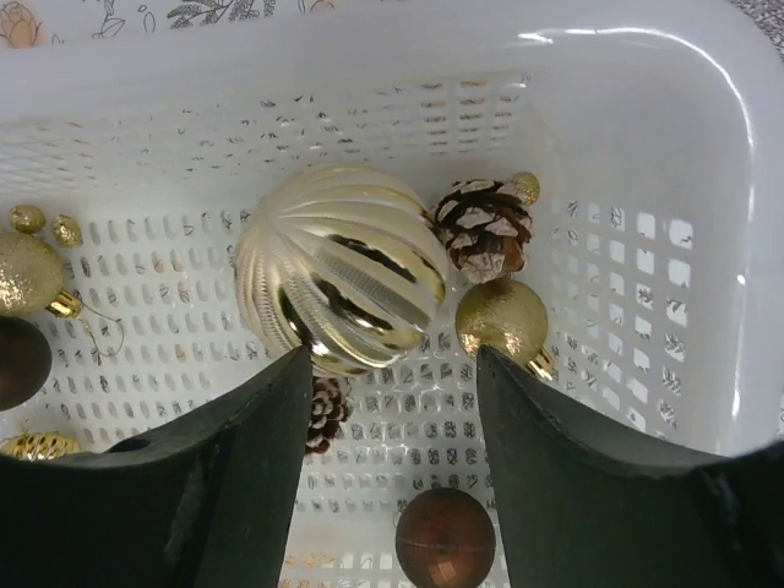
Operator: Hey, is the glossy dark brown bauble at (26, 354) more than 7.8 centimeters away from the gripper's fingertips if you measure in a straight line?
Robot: yes
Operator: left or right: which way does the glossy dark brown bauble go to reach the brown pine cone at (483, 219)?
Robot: right
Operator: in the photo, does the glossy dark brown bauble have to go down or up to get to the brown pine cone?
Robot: up
